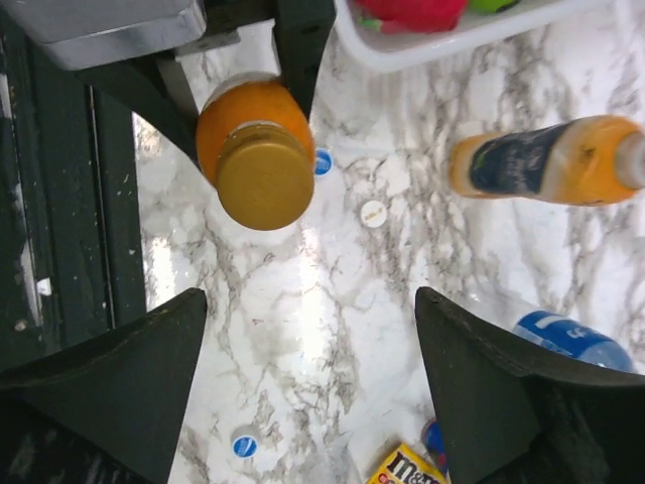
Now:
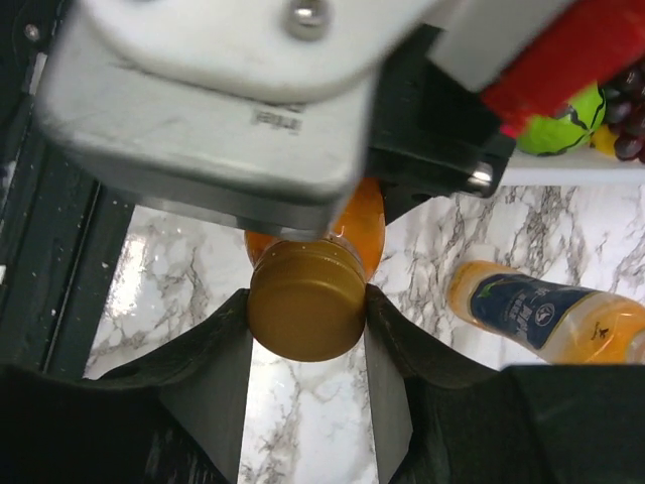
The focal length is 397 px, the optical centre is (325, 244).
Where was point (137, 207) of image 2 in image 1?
[139, 189]
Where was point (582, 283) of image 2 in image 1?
hidden
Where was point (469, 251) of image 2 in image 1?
[457, 132]
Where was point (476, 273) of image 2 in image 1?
[468, 149]
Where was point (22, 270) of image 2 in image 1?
[64, 277]
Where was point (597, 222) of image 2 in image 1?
[577, 63]
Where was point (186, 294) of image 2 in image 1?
[211, 254]
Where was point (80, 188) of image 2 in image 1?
[83, 189]
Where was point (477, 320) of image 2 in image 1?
[481, 191]
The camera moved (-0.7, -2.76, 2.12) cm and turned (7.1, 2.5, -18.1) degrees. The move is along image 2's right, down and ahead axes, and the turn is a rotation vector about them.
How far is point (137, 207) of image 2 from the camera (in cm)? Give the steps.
In image 1: (139, 189)
Lens distortion: small
With the camera's turn undone = (139, 189) rotated by (-7.1, -2.5, 18.1) degrees = (140, 179)
Shift in y = 179 - 207 = -28 px
Pixels from centre = 179 - 244 = -65 px
Depth = (focal length * move down - pixels from centre * move ahead) / shift = (397 * (-2.76) - (-65) * 2.12) / (-28) = (-1095.72 - (-137.8)) / (-28) = -957.92 / (-28) = 34.2 cm
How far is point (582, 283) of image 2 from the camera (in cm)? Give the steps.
In image 1: hidden, so can't triangulate
Depth ≈ 44.7 cm
